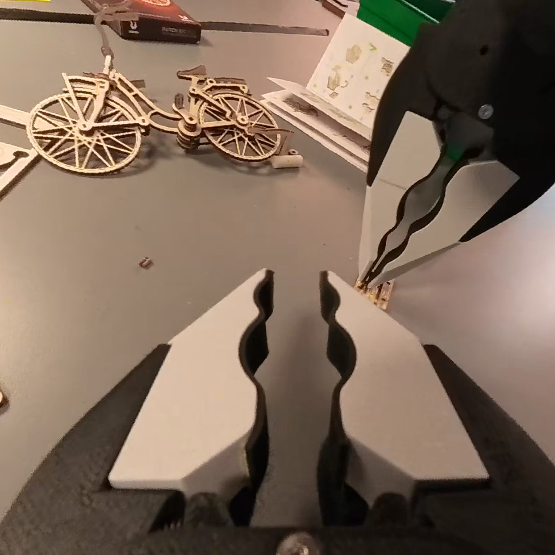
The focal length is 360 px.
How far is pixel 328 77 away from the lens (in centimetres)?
43.7

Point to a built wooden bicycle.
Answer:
(156, 123)

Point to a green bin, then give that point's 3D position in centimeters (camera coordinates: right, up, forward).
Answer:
(402, 8), at (14.6, 30.3, 43.5)

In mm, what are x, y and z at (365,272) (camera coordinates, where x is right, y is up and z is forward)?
(58, 1, 227)

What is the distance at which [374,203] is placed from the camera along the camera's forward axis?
20.1 centimetres

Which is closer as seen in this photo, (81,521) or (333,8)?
(81,521)

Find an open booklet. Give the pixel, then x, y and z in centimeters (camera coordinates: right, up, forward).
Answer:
(351,82), at (8.7, 21.7, 42.7)

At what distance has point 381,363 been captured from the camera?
86 millimetres

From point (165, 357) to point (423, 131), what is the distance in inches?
6.24

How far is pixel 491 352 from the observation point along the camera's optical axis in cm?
23.3

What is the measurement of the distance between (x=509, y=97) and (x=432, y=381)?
139 millimetres

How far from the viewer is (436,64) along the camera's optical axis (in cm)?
16.1

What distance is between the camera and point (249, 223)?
0.854 feet

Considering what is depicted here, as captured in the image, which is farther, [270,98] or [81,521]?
[270,98]

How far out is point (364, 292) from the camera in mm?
241

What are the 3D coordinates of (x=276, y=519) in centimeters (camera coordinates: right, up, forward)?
(0.0, -10.0, 13.7)

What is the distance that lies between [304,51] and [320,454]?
0.562 metres

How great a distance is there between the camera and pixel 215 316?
107mm

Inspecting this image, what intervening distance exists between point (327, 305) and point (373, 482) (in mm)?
69
